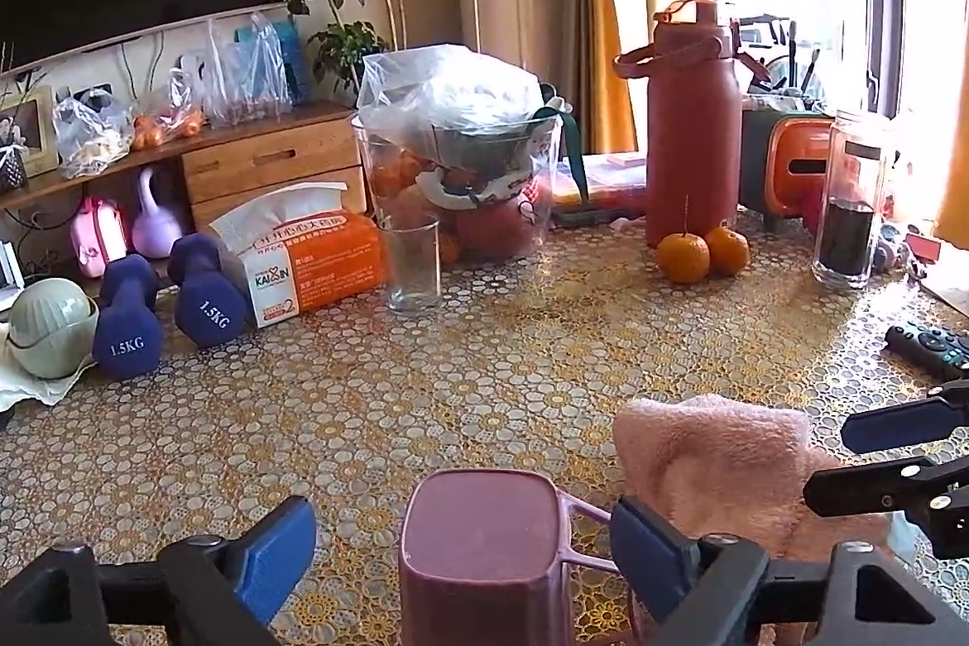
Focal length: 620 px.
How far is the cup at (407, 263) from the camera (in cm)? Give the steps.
Real span ~ 4.8 cm
Edge pixels: (385, 264), (439, 262)
Apparent span = sqrt((439 - 385)**2 + (264 - 262)**2) = 54 px
Depth = focal length * real span / apparent span = 620 * 4.8 / 54 = 55.1 cm
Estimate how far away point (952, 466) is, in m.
0.154
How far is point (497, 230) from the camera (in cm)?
60.6
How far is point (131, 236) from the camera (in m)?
1.561
